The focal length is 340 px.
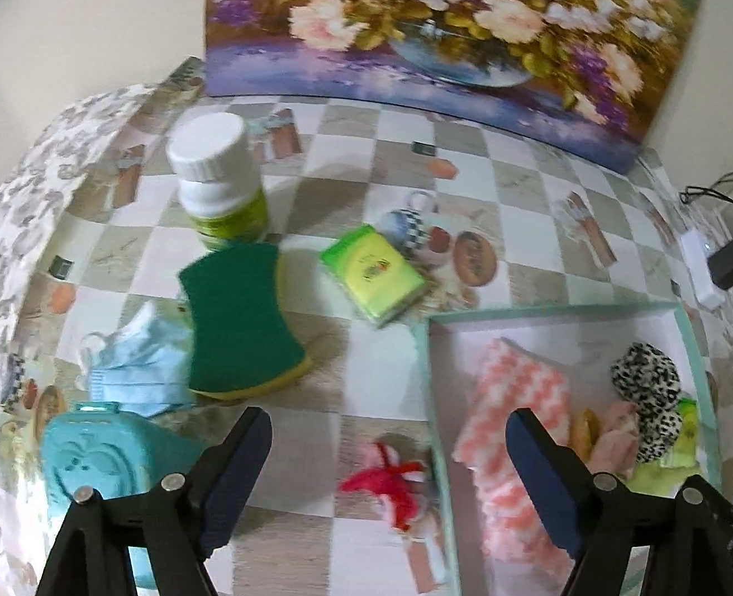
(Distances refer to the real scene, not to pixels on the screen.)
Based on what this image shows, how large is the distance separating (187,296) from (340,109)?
0.272 metres

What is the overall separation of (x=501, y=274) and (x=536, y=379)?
97 mm

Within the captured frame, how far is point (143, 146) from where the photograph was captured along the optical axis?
0.301 m

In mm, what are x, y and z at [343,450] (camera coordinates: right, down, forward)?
(-15, 93, 195)

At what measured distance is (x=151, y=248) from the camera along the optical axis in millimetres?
249

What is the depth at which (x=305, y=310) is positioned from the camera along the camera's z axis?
236 mm

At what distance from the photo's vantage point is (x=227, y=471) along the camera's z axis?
75 mm

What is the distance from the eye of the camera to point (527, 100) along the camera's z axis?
33.1cm

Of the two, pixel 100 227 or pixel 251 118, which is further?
pixel 251 118

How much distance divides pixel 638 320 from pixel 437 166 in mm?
248

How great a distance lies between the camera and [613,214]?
0.318 m

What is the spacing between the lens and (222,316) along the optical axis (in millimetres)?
198

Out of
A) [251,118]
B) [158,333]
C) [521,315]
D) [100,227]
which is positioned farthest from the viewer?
[251,118]

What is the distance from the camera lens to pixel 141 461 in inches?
4.15

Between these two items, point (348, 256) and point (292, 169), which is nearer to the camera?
point (348, 256)

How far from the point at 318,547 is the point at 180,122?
0.442 meters

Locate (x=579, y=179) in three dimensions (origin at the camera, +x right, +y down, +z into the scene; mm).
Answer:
(254, -149, 340)

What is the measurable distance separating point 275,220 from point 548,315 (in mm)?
226

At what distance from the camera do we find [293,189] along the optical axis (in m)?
0.287

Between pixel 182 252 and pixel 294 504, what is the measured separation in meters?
0.206

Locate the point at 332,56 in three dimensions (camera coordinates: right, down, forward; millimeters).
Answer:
(-42, -277, 321)

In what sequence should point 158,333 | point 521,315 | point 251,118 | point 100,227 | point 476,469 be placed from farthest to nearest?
point 251,118
point 100,227
point 521,315
point 158,333
point 476,469

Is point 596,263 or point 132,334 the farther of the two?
point 596,263
